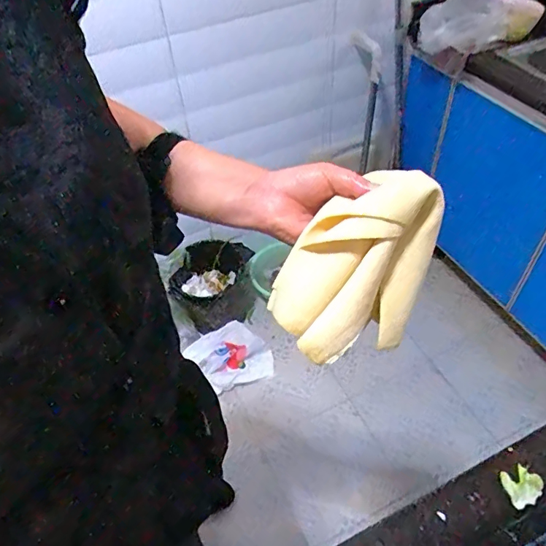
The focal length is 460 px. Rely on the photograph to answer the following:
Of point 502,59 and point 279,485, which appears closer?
point 502,59

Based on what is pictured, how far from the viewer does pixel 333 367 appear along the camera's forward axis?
144.0cm

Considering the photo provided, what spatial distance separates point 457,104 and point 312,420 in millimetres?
978

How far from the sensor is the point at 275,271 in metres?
1.521

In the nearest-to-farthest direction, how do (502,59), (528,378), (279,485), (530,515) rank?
(530,515) < (502,59) < (279,485) < (528,378)

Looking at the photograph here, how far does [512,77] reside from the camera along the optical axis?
1.001 metres

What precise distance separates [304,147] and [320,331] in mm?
1217

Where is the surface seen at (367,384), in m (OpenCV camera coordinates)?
(0.291, 0.343, 1.419)

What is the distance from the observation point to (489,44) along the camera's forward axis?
100.5 cm

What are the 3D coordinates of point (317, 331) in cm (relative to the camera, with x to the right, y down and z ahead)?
(3.7, 4.9, 38.1)

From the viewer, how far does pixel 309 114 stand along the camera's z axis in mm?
1413

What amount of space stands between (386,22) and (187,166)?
3.214 ft

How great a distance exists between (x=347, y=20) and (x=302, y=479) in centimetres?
119.0

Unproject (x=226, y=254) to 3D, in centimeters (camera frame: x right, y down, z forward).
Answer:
(-14.5, -5.8, 143.8)

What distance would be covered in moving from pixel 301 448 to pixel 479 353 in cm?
64.1

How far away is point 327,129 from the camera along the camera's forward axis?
1.433 meters

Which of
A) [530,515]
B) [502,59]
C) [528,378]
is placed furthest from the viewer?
[528,378]

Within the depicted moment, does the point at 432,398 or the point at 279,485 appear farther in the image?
the point at 432,398

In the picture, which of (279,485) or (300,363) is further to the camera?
(300,363)

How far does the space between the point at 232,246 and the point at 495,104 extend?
79.7cm

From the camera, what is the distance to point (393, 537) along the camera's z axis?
48.1 cm

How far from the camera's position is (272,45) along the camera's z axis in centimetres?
139.0

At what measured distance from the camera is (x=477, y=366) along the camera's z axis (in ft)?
4.703
